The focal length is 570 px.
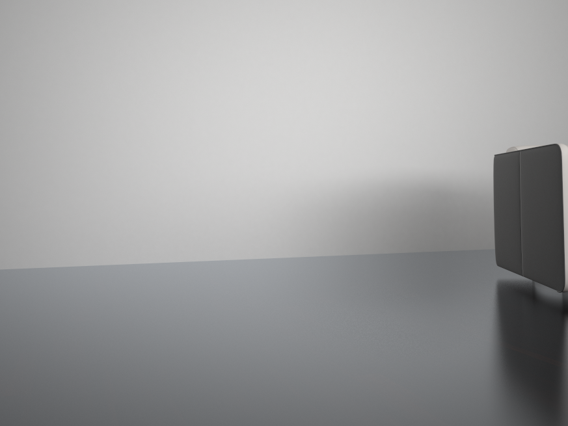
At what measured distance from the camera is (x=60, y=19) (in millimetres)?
3327

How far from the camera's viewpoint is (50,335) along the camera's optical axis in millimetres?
1842

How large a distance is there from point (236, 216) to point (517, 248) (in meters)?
1.73

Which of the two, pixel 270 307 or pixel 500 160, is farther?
pixel 500 160

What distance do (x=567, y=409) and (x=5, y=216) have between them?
2999 mm

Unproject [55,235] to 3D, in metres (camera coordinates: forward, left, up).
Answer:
(3.38, 1.35, -0.13)

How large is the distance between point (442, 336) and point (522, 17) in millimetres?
3703

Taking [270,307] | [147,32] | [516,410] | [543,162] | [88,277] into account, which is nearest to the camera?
[516,410]

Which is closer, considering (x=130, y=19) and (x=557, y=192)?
(x=557, y=192)

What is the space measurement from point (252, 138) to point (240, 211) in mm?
493

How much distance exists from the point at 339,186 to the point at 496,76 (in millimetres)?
1661

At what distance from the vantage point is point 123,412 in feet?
4.05

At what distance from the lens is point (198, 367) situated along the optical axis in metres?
1.54

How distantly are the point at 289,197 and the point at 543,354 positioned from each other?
2.39 metres

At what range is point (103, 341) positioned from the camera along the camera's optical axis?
70.1 inches

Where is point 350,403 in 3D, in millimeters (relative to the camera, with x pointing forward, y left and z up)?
(1301, -144, -412)

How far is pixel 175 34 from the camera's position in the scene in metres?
3.58

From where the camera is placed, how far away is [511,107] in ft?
15.1

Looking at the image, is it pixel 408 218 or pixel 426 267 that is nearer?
pixel 426 267

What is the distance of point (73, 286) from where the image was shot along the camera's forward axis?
2.74 m

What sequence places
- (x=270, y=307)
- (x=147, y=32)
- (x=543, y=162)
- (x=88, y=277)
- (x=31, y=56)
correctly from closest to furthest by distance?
(x=270, y=307) → (x=543, y=162) → (x=88, y=277) → (x=31, y=56) → (x=147, y=32)

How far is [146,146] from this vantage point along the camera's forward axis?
11.6 ft

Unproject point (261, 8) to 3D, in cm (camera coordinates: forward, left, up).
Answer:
(379, 15, 139)
